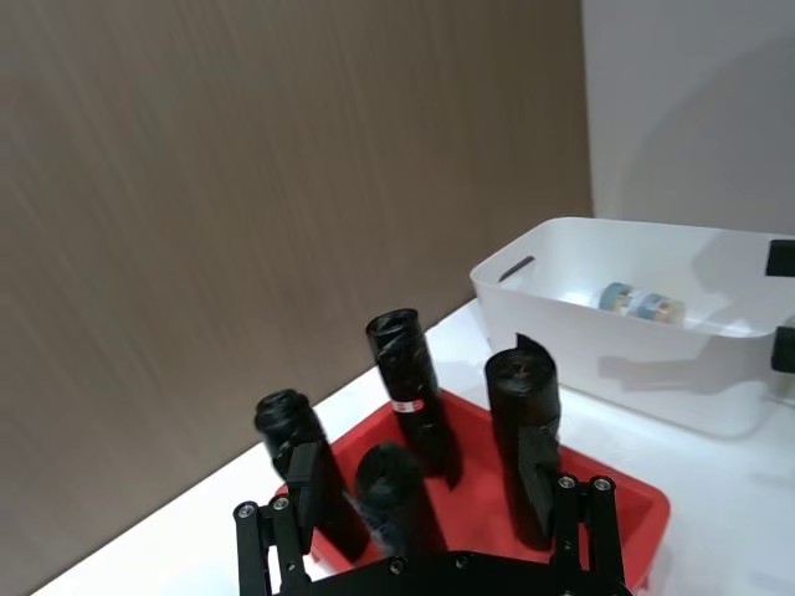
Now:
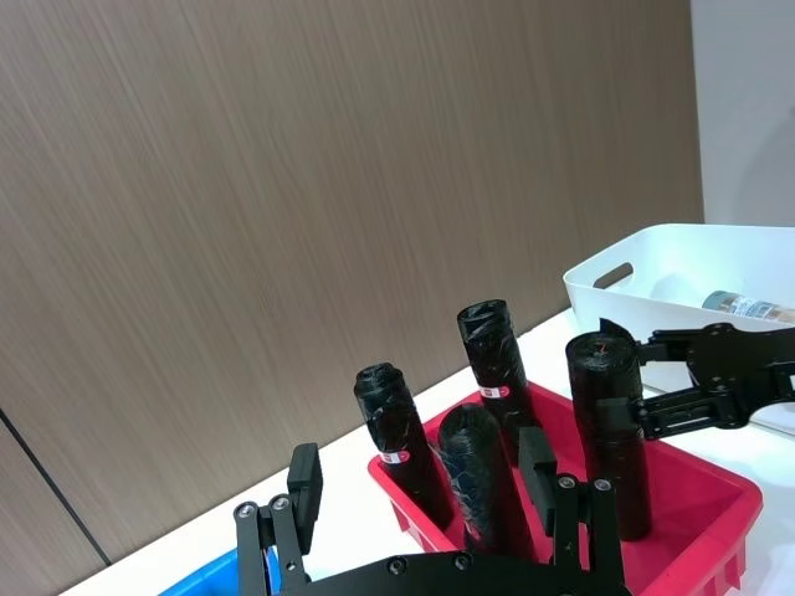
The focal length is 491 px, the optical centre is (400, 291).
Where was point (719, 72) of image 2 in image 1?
[610, 67]
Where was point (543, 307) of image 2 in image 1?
[449, 300]
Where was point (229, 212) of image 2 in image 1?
[90, 211]
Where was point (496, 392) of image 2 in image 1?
[409, 407]
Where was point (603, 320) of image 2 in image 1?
[520, 337]
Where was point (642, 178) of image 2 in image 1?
[542, 168]
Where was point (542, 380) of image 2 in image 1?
[451, 379]
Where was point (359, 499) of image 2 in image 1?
hidden
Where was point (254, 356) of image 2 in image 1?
[132, 377]
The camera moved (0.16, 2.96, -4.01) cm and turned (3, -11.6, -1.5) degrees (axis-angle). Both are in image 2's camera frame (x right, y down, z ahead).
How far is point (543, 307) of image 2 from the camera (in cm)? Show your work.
In image 1: (449, 300)
Lens distortion: small
Corrected for the turn = (449, 300) rotated by (-3, 11.6, 1.5) degrees = (553, 329)
Shift in y = 329 - 307 = 22 px
Pixels from centre = 329 - 291 = 38 px
Depth = (focal length * move down - pixels from centre * move ahead) / shift = (491 * 2.96 - 38 * (-4.01)) / 22 = (1453.36 - (-152.38)) / 22 = 1605.74 / 22 = 73.0 cm
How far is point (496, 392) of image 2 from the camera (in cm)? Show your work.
In image 1: (409, 407)
Lens distortion: small
Corrected for the turn = (409, 407) rotated by (-3, 11.6, 1.5) degrees = (508, 439)
Shift in y = 439 - 392 = 47 px
Pixels from centre = 439 - 291 = 148 px
Depth = (focal length * move down - pixels from centre * move ahead) / shift = (491 * 2.96 - 148 * (-4.01)) / 47 = (1453.36 - (-593.48)) / 47 = 2046.84 / 47 = 43.5 cm
